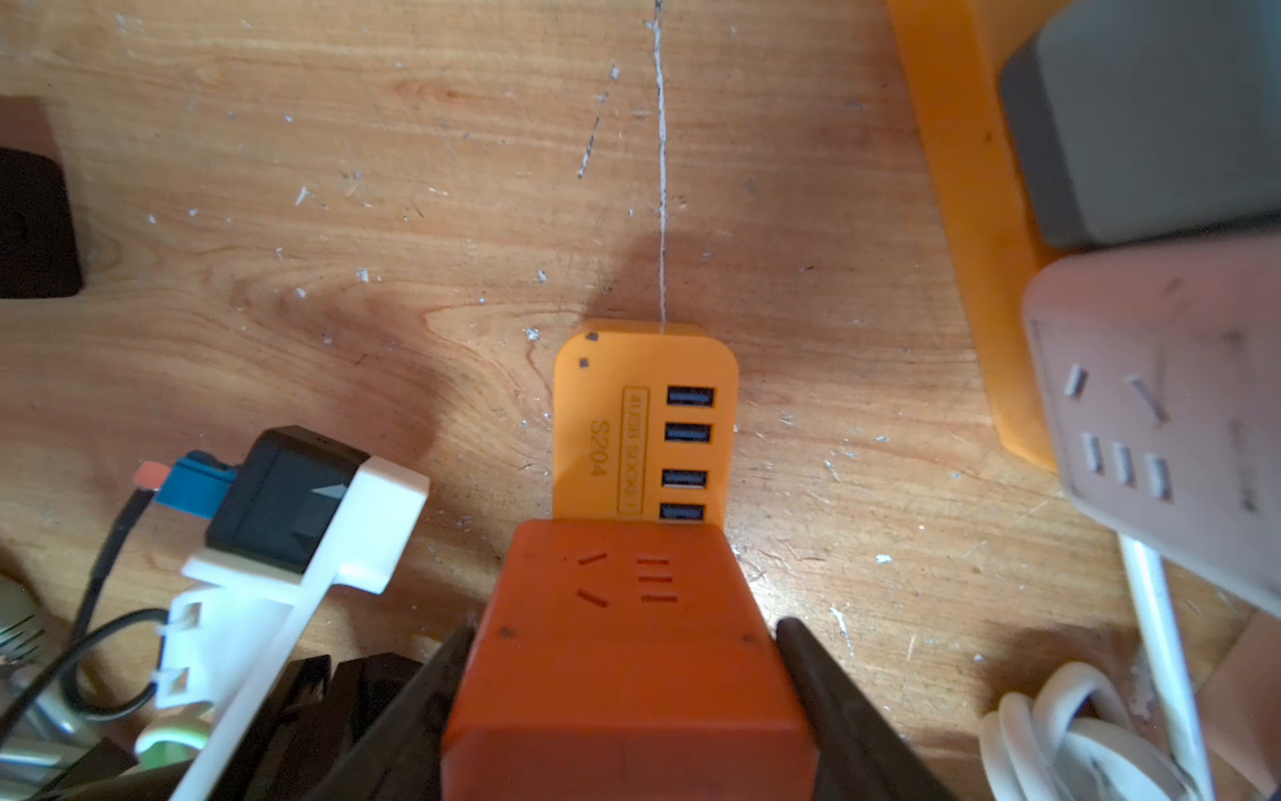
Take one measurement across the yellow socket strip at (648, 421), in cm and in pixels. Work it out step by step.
Actual size ≈ 4.5 cm
Opposite edges: (554, 417), (734, 426)
Size in the image = sqrt((734 - 554)^2 + (426 - 417)^2) = 180 px
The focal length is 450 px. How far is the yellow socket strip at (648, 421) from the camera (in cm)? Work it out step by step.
Distance from the camera = focal length * actual size / size in the image = 450 * 4.5 / 180 = 11.2 cm
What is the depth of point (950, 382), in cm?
14.0
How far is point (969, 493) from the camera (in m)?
0.146
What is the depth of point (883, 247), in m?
0.135
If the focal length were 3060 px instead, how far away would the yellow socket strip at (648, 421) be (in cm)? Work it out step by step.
Distance from the camera = focal length * actual size / size in the image = 3060 * 4.5 / 180 = 76.5 cm
